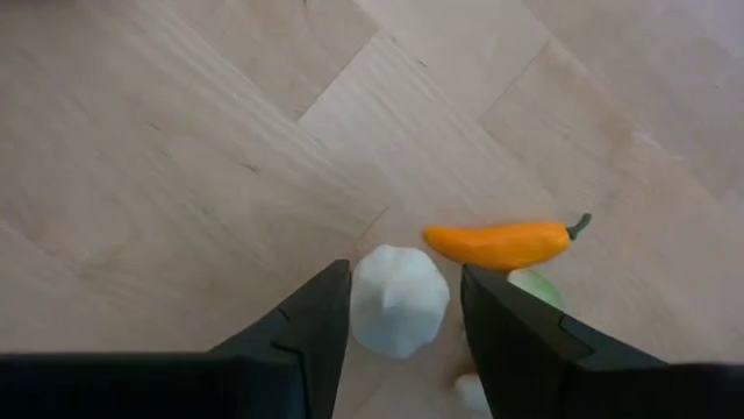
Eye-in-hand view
Prompt: Is the orange pepper rightward of where the gripper currently is? Write 1 for yes and 0 for no.
Response: 1

Prompt: distance from camera to the orange pepper? Roughly is fine.
Response: 14 cm

